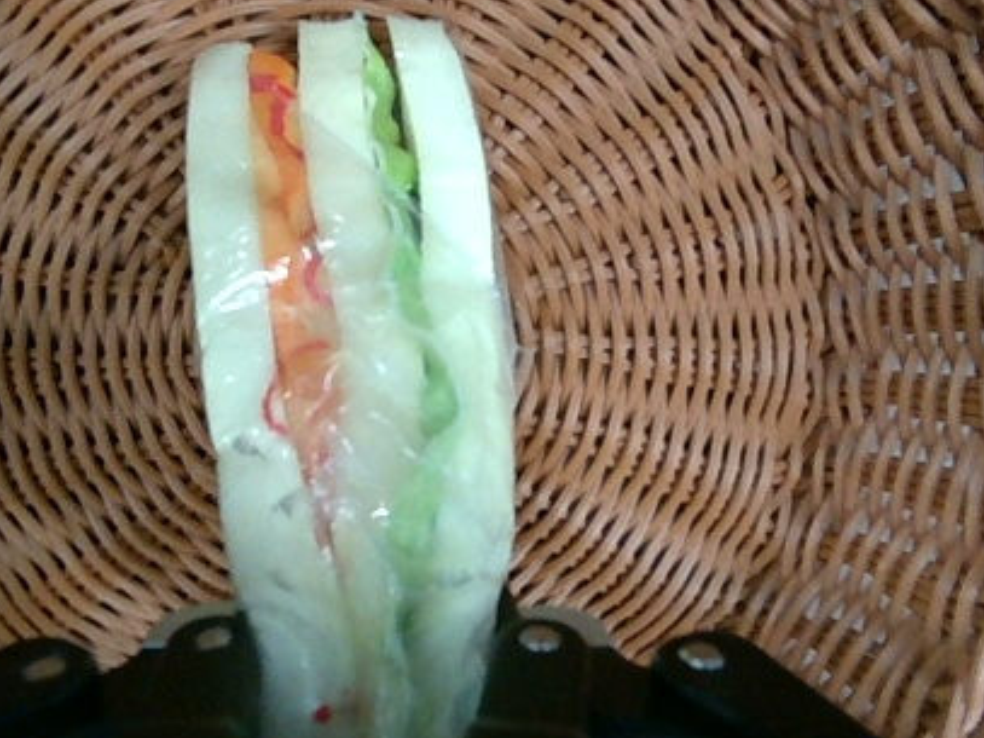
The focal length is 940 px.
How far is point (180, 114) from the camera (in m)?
0.201
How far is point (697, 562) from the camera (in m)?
0.214
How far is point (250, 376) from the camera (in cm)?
14.1
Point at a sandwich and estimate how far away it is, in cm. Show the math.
Pixel: (356, 395)
Edges: (216, 453), (513, 413)
Size in pixels = √((513 - 216)² + (453 - 413)²) = 300 px
Actual size ≈ 4.6 cm
Distance = focal length × actual size / size in pixels = 940 × 4.6 / 300 = 14.4 cm
